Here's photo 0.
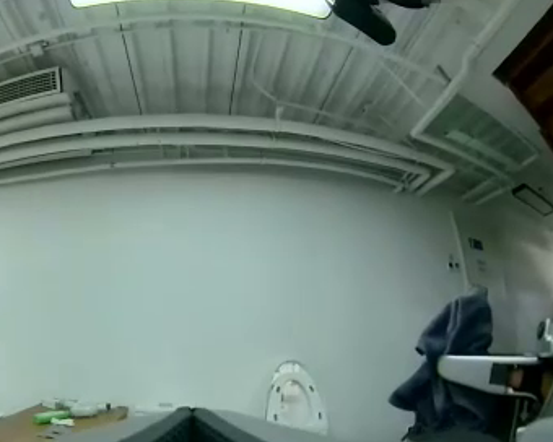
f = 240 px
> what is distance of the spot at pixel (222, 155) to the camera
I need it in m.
1.97 m
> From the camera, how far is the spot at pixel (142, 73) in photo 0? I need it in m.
1.54 m
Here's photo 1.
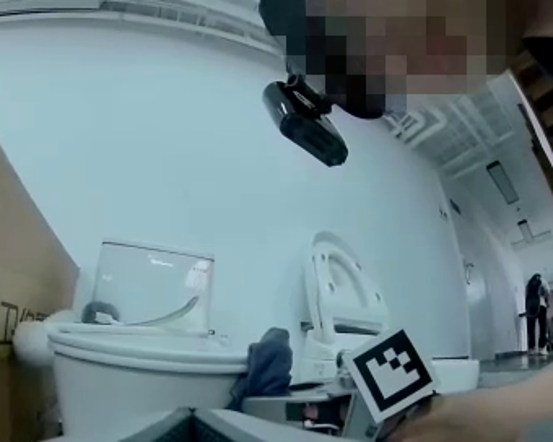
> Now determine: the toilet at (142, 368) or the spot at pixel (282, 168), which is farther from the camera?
the spot at pixel (282, 168)
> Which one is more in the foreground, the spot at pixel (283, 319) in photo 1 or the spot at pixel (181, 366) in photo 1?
the spot at pixel (181, 366) in photo 1
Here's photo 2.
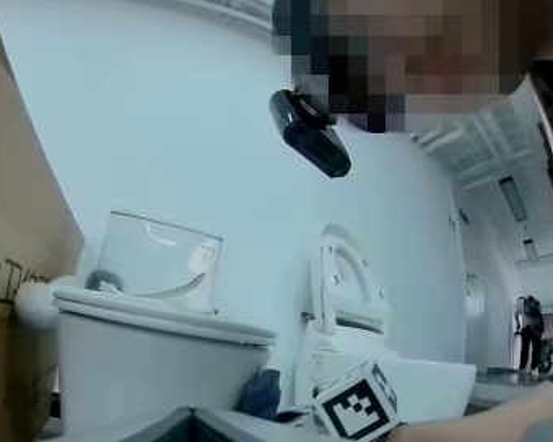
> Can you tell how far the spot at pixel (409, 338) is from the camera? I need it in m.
1.56 m
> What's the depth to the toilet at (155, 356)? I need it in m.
0.19 m
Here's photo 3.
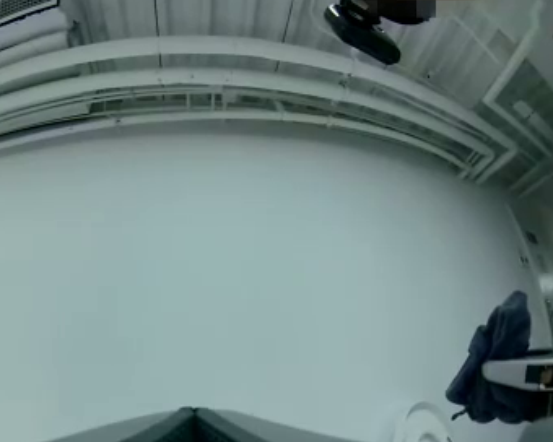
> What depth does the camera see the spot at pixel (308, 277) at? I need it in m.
1.07 m
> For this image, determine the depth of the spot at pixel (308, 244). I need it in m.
1.16 m
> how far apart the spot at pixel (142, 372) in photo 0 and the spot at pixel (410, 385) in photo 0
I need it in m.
1.58 m
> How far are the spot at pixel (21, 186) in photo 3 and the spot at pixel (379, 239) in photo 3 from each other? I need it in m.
1.94 m
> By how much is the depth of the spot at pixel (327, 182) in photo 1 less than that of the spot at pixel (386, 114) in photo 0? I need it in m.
0.59 m
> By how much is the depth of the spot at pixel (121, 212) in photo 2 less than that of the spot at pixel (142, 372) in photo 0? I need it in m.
0.58 m
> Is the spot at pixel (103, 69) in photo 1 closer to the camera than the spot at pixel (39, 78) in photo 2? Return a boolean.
false
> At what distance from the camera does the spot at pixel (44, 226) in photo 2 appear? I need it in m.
0.35 m
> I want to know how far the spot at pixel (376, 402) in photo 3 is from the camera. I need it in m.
0.86 m
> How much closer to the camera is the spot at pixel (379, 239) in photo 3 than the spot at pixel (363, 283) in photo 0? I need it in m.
0.67 m
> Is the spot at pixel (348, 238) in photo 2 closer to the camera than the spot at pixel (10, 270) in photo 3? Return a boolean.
false
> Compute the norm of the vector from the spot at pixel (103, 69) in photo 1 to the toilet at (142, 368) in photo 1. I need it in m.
1.68 m
